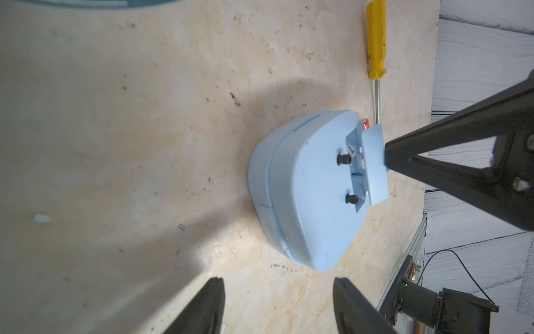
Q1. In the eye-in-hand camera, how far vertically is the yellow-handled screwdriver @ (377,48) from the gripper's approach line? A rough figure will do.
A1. 113 millimetres up

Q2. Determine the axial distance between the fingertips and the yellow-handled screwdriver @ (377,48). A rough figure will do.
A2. around 170 millimetres

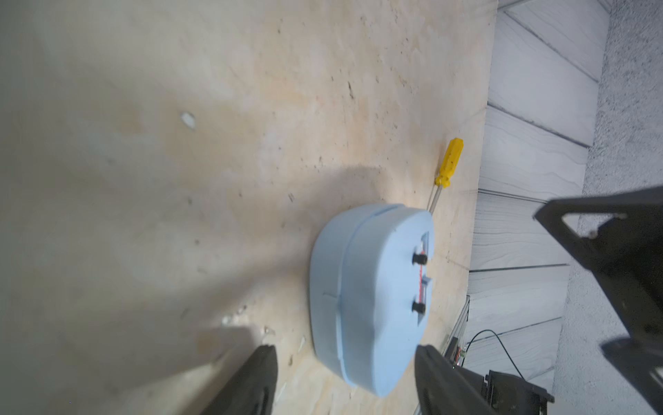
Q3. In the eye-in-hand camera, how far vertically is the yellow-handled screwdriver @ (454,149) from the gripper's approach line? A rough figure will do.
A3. 32 millimetres up

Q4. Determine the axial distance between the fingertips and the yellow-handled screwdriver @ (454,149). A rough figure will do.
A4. around 229 millimetres

